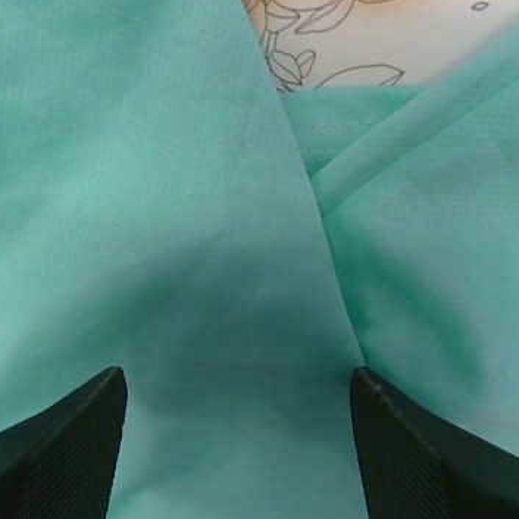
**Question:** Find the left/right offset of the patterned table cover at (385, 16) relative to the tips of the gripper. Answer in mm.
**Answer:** right: 33

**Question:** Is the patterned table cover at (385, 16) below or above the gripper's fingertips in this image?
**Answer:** above

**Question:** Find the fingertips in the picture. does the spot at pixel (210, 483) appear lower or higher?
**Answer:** lower

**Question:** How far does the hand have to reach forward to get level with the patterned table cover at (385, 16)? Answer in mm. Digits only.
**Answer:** 48

